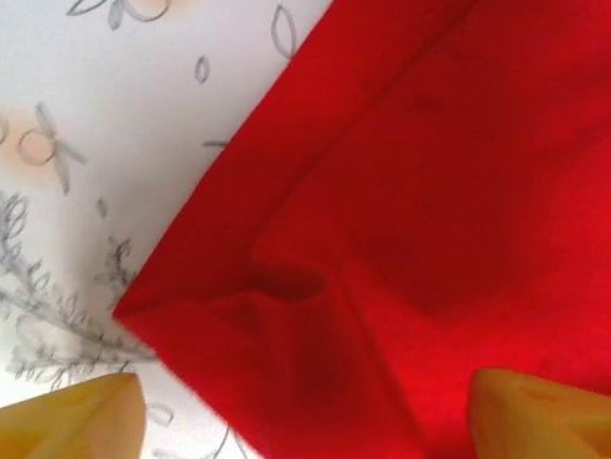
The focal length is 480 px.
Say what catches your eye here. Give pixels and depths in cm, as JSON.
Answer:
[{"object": "inside-out t-shirt", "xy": [492, 165], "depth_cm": 10.3}]

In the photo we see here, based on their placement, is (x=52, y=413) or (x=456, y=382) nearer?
(x=52, y=413)

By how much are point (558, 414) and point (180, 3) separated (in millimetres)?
95

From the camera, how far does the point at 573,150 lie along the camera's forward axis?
104mm

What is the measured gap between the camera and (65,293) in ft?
0.330

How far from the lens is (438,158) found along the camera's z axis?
10.2 cm

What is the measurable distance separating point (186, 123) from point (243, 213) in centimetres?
2.2

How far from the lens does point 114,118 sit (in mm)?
94

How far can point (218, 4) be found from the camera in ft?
0.299

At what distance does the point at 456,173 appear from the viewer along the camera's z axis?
10.3 centimetres

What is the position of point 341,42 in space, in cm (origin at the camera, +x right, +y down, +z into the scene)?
(0.7, -3.7, 9.5)

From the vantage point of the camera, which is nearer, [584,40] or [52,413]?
[52,413]

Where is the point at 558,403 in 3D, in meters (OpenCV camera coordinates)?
(0.039, 0.027, 0.075)

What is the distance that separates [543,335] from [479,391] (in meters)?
0.033

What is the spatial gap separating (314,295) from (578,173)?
0.064m

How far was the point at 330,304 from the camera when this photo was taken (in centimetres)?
10.5

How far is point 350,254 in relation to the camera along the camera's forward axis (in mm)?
104
